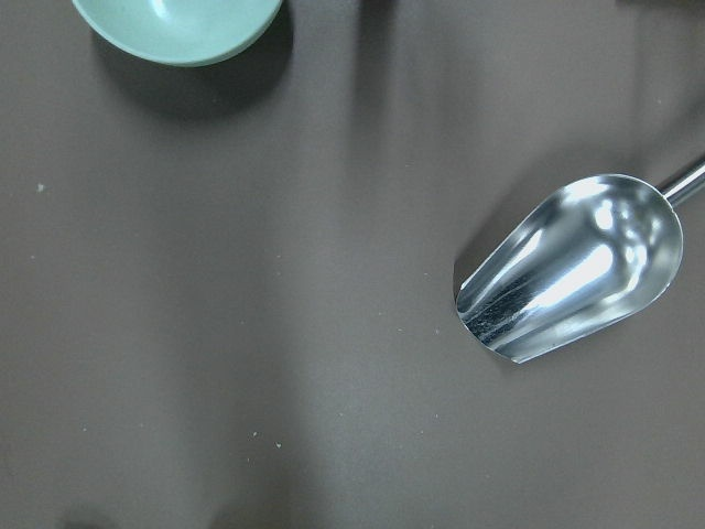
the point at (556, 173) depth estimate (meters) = 0.36
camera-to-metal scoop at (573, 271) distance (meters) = 0.35
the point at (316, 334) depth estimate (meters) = 0.37
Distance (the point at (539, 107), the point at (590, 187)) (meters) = 0.07
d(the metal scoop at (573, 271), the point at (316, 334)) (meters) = 0.18
